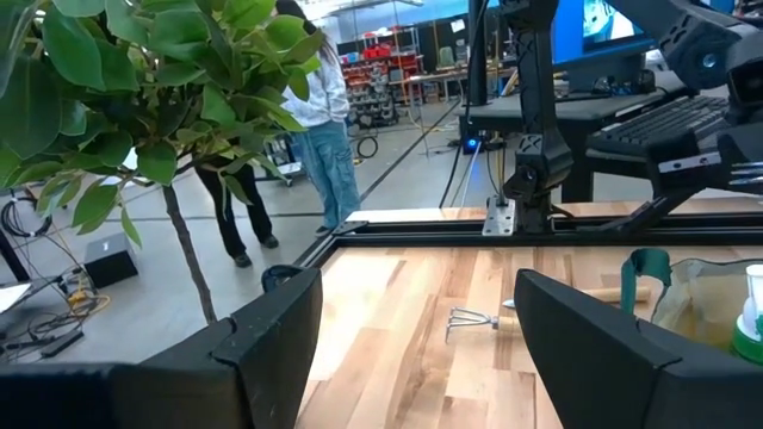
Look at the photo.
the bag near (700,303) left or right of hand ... right
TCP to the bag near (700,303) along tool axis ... 152 mm
